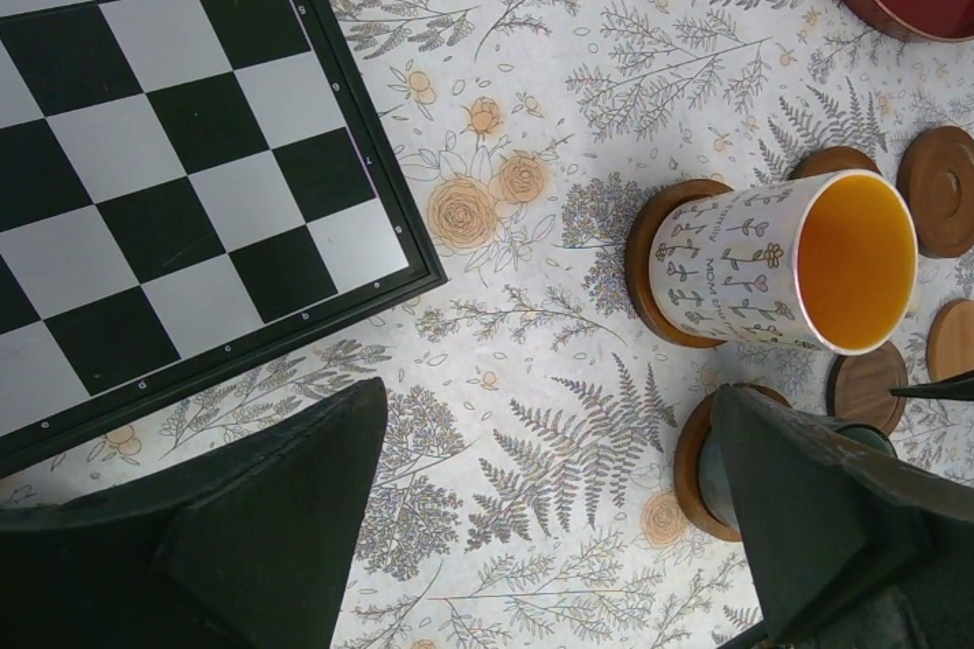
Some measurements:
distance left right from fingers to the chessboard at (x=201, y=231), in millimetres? left: 153 mm
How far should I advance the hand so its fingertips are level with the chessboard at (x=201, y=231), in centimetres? 11 cm
